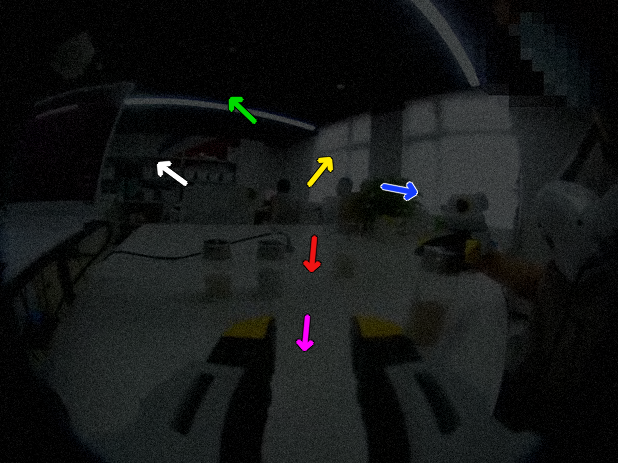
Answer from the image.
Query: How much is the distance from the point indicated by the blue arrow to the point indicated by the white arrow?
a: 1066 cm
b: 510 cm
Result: b
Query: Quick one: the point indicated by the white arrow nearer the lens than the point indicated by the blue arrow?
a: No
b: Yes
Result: a
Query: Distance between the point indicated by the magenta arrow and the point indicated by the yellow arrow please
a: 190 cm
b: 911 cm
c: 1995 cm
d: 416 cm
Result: d
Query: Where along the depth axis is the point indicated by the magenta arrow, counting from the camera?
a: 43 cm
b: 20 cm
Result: b
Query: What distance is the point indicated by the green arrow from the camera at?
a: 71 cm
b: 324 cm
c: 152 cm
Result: b
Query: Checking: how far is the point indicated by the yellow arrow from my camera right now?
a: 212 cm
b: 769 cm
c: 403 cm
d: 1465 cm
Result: c
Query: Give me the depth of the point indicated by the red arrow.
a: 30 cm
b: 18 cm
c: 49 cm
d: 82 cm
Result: c
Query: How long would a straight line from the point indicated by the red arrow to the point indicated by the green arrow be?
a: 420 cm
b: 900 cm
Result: a
